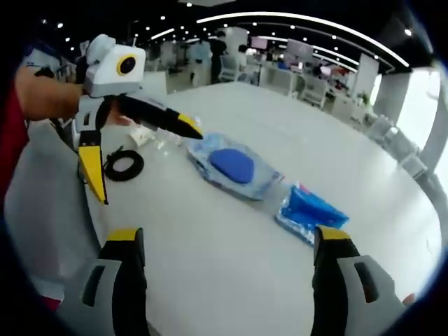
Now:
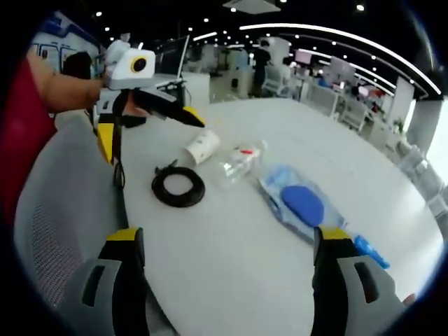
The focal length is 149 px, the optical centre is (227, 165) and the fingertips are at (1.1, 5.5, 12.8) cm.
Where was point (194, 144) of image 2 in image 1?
[134, 129]
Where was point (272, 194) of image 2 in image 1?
[199, 158]
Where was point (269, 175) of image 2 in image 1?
[197, 143]
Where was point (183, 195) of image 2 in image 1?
[126, 171]
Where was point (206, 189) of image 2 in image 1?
[144, 164]
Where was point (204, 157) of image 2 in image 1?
[143, 139]
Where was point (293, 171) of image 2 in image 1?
[223, 137]
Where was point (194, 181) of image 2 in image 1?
[135, 160]
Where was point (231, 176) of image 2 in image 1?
[162, 148]
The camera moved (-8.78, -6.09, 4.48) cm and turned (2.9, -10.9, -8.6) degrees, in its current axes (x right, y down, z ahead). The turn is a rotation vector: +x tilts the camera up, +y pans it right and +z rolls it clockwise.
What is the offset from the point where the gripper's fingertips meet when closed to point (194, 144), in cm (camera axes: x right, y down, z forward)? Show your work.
Match in image 1: (134, 129)
Lens distortion: too large to triangulate
Estimated depth ~ 33.4 cm
Right of the camera ~ -7.6 cm
Down from the camera ~ -4.7 cm
Offset = (right, down, depth) - fingertips = (-7.6, -4.7, 33.4) - (1.1, 5.5, 12.8) = (-8.7, -10.2, 20.6) cm
If I closed now, would that point be between the fingertips? no
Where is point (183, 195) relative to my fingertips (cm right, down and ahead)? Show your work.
Match in image 1: (126, 171)
Lens distortion: too large to triangulate
Estimated depth ~ 27.6 cm
Right of the camera ~ -8.4 cm
Down from the camera ~ 5.9 cm
Offset = (right, down, depth) - fingertips = (-8.4, 5.9, 27.6) - (1.1, 5.5, 12.8) = (-9.5, 0.4, 14.8) cm
If I closed now, would that point be between the fingertips? no
